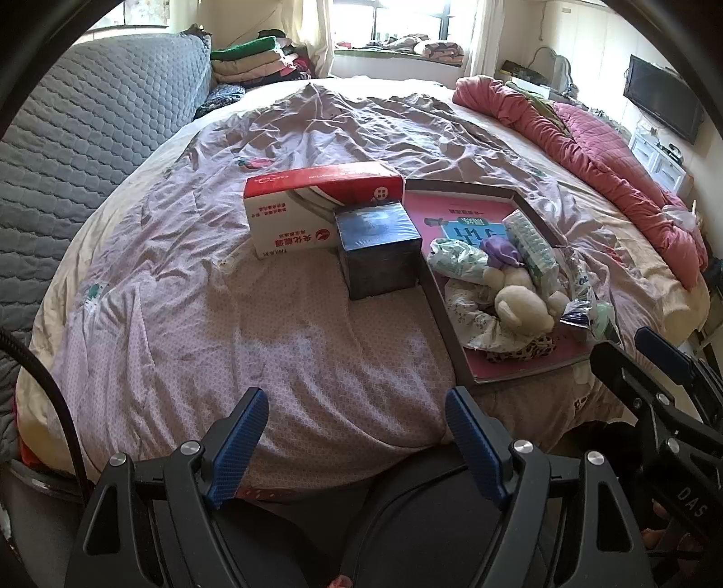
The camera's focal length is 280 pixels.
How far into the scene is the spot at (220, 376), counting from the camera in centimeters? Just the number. 21.3
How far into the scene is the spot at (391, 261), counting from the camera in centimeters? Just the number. 25.8
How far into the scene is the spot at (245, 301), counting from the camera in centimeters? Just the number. 26.6
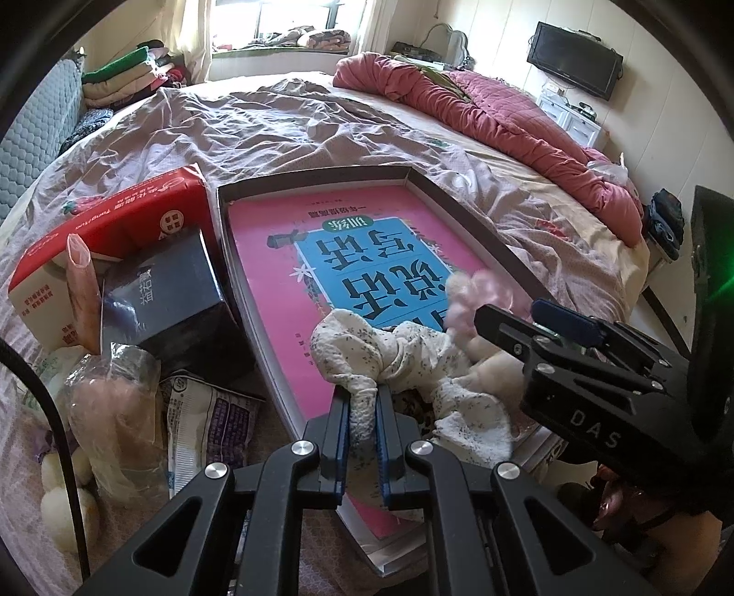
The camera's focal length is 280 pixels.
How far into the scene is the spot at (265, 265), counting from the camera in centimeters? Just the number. 20.3
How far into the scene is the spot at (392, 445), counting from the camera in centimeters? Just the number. 7.9
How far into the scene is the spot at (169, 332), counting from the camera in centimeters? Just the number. 10.6
